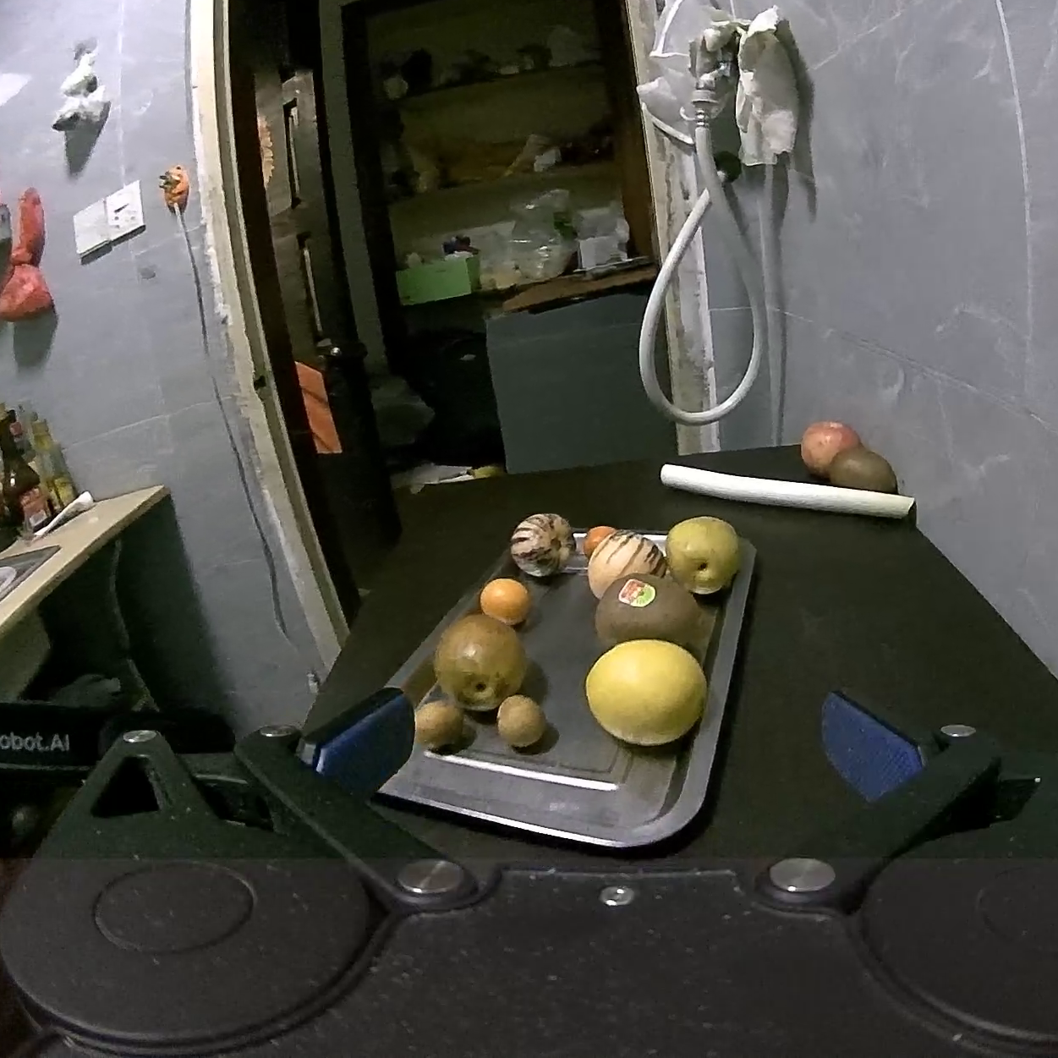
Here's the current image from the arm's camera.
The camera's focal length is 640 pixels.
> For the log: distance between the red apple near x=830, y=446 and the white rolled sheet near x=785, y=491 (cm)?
8.5 cm.
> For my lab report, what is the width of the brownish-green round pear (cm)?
5.7 cm.
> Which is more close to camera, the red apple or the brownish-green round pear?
The brownish-green round pear.
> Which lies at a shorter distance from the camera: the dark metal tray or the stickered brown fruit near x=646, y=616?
The dark metal tray.
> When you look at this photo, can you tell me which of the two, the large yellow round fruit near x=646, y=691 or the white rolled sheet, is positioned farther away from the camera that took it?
The white rolled sheet.
